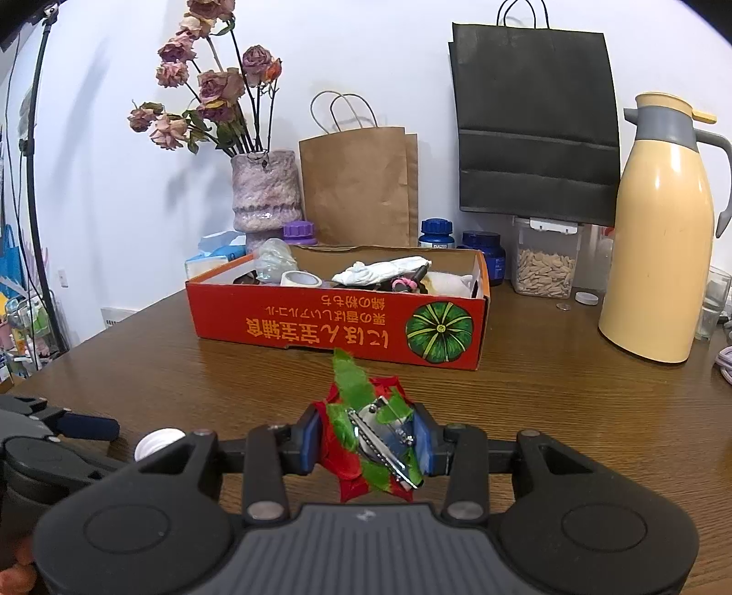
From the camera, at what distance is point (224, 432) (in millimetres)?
228

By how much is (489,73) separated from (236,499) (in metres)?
0.581

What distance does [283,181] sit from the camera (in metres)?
0.551

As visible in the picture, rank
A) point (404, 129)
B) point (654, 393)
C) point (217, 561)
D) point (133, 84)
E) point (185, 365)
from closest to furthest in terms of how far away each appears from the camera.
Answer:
point (217, 561) < point (654, 393) < point (185, 365) < point (404, 129) < point (133, 84)

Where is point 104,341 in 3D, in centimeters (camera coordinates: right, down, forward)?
(-38.1, 1.6, 38.6)

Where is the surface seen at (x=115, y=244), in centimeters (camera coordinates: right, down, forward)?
(-84.0, -28.7, 88.0)

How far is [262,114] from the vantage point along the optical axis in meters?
0.590

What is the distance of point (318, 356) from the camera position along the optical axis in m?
0.333

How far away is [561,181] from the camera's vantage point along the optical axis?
0.399m

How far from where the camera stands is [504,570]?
0.129 feet

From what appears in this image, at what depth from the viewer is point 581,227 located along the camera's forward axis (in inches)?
16.61

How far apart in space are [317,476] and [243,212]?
0.510m

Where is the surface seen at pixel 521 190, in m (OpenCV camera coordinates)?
(0.222, -0.201, 0.423)

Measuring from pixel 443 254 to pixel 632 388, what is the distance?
1.042 ft

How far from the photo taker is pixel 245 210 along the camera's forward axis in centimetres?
55.4

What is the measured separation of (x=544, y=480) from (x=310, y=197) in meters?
0.612

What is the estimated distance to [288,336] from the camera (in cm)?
33.8

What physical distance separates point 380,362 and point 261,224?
14.99 inches

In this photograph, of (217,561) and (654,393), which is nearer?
(217,561)

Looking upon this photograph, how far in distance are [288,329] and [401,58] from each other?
540 mm

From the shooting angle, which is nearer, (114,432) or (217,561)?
(217,561)

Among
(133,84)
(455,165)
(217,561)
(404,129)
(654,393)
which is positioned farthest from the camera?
(133,84)

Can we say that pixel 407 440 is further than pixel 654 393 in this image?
No
